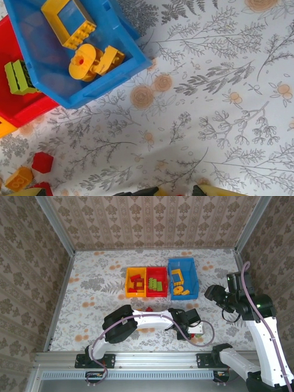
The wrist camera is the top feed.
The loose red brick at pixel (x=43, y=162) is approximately 0.039 m in width.
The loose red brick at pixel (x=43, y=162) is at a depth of 0.438 m.
